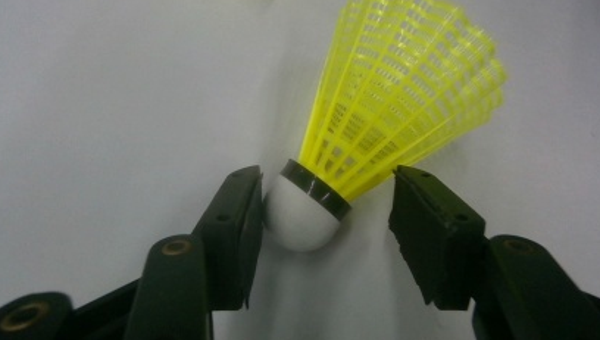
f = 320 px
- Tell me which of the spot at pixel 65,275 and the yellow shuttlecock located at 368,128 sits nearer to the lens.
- The yellow shuttlecock located at 368,128.
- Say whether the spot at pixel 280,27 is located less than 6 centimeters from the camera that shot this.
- No.
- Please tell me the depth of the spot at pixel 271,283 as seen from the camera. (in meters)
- 0.112 meters.
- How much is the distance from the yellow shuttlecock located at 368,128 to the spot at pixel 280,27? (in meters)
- 0.093 meters.
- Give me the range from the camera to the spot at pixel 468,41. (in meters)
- 0.080 meters.
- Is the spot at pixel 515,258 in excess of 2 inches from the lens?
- Yes.
